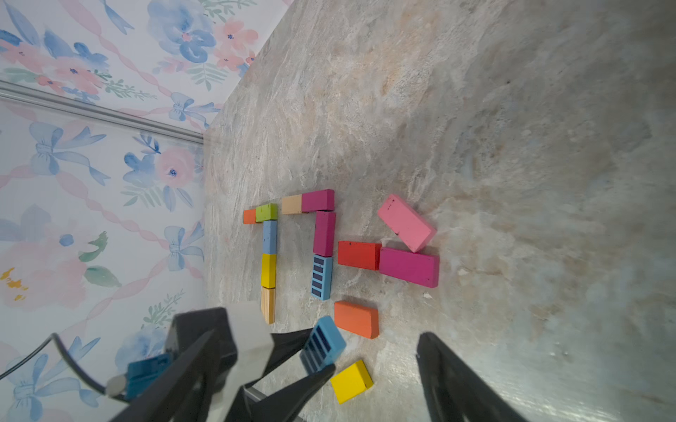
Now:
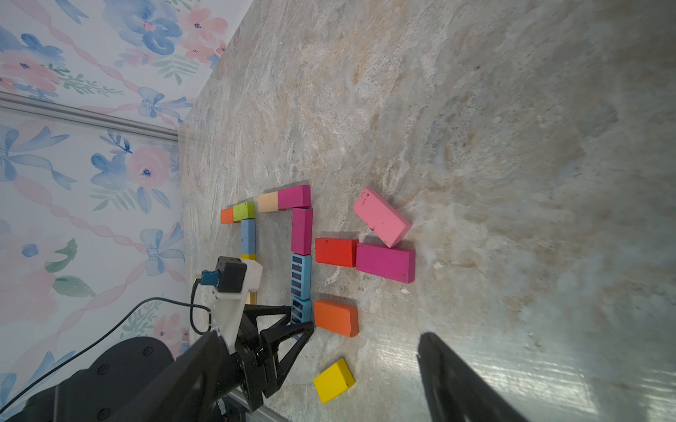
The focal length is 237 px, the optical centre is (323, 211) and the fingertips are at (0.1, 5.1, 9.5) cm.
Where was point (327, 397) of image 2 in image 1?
[344, 397]
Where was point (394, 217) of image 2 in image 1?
[420, 223]
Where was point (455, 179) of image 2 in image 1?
[482, 189]
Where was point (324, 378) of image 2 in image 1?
[341, 378]
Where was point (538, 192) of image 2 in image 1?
[568, 204]
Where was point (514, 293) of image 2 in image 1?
[541, 301]
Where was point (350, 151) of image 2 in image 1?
[376, 158]
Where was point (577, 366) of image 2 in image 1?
[605, 377]
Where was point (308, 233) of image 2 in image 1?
[331, 236]
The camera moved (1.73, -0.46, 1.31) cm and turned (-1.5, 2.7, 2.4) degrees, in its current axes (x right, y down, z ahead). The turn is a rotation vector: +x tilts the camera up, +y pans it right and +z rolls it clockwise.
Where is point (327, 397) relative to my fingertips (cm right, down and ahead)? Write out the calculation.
Match in image 1: (344, 397)
Lens distortion: small
Without the rotation = (344, 397) rotated by (1.5, -2.7, -2.4) degrees = (340, 386)
Parallax in x = 340 - 327 = 13 px
Pixels from centre = 340 - 323 = 17 px
Depth = (focal length * move right - pixels from centre * move ahead) / parallax = (237 * 1.73 - 17 * 1.31) / 13 = (410.01 - 22.27) / 13 = 387.74 / 13 = 29.8 cm
Right of the camera ≈ 0.6 cm
Down from the camera ≈ 21.9 cm
Offset = (right, down, depth) - fingertips = (0.6, 21.9, 29.8) - (0.1, 5.1, 9.5) = (0.5, 16.8, 20.3) cm
Between the fingers? no
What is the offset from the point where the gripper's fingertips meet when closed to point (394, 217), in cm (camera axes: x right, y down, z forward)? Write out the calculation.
Match in image 1: (420, 223)
Lens distortion: small
Without the rotation = (420, 223) rotated by (1.5, -2.7, -2.4) degrees = (407, 213)
Parallax in x = 407 - 394 = 13 px
Pixels from centre = 407 - 323 = 84 px
Depth = (focal length * move right - pixels from centre * move ahead) / parallax = (237 * 1.73 - 84 * 1.31) / 13 = (410.01 - 110.04) / 13 = 299.97 / 13 = 23.1 cm
Right of the camera = (x - centre x) * depth / focal length = (394 - 323) * 23.1 / 237 = 6.9 cm
Down from the camera = (y - centre y) * depth / focal length = (217 - 211) * 23.1 / 237 = 0.6 cm
Offset = (right, down, depth) - fingertips = (6.9, 0.6, 23.1) - (0.1, 5.1, 9.5) = (6.8, -4.5, 13.6) cm
Between the fingers? no
